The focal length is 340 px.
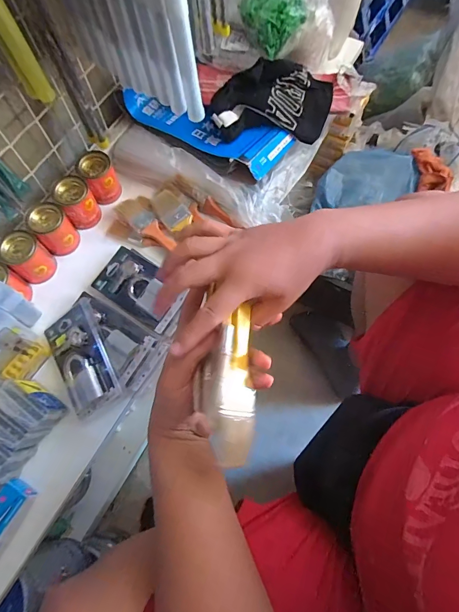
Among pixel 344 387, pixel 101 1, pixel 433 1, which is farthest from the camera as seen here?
pixel 433 1

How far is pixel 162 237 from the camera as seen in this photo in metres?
0.553

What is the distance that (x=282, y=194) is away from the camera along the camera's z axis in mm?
610

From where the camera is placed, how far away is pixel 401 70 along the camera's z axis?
0.863 metres

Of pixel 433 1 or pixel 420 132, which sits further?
pixel 433 1

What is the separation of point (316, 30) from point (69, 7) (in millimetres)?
376

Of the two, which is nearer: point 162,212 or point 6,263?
point 6,263

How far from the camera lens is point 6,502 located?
0.420 m

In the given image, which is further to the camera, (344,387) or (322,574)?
(344,387)

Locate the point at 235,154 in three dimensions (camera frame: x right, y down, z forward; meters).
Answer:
(0.009, -0.234, 0.533)

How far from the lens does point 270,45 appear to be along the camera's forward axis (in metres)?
0.567

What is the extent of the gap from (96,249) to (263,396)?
19.30 inches

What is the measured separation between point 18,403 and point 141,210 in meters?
0.326

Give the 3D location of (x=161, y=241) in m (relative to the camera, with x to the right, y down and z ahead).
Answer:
(-0.108, -0.102, 0.549)

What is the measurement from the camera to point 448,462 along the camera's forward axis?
0.916ft

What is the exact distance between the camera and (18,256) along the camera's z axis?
1.629 feet

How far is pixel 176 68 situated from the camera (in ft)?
1.295

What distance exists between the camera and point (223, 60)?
59.9cm

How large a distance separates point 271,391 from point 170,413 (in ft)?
1.721

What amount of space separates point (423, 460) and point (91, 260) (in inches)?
20.07

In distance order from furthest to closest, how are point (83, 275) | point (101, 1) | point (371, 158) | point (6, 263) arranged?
point (371, 158), point (83, 275), point (6, 263), point (101, 1)

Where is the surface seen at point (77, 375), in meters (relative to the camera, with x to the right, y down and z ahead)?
(-0.199, 0.092, 0.452)

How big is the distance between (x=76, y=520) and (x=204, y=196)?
2.140 feet
